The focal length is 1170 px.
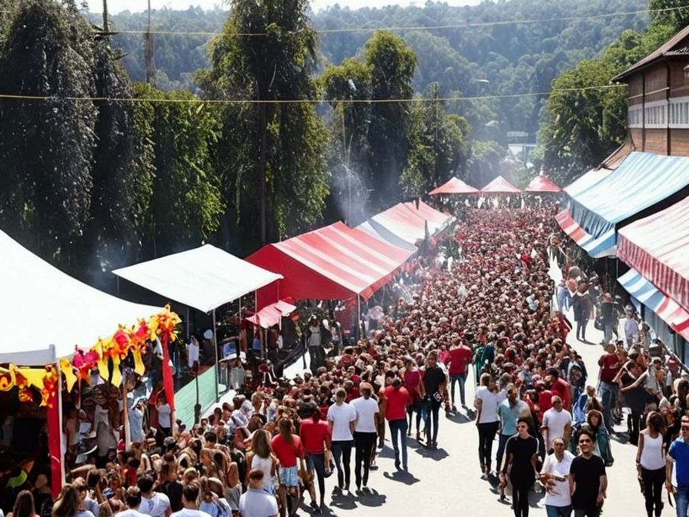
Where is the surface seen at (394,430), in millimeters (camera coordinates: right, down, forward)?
(641, 2204, 15028)

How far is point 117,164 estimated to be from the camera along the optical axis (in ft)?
121

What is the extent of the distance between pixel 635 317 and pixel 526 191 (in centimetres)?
4380

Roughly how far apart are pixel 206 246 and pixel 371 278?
13.8ft

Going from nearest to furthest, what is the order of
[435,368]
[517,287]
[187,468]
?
1. [187,468]
2. [435,368]
3. [517,287]

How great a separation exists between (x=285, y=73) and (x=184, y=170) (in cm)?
503

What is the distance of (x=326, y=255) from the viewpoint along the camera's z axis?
2510cm

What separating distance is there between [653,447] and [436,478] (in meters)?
3.73

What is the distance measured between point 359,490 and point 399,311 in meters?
15.9

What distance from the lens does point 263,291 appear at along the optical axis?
23315mm

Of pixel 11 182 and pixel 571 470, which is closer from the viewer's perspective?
pixel 571 470

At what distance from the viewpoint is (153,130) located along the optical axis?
41.4 metres

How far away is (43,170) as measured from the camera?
33.6 m

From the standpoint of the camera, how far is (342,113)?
67.6 meters

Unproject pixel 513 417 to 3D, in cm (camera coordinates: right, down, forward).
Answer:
(200, 188, 1389)

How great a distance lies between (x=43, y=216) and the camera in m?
34.3

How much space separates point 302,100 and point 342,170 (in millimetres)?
24076

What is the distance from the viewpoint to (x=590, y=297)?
28.9 meters

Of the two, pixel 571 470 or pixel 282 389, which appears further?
pixel 282 389

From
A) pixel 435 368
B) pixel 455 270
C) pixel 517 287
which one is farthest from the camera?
pixel 455 270

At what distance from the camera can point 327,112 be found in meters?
76.4

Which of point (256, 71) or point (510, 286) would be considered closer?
point (510, 286)

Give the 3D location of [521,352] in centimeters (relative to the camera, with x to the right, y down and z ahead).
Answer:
(281, 149, 1868)
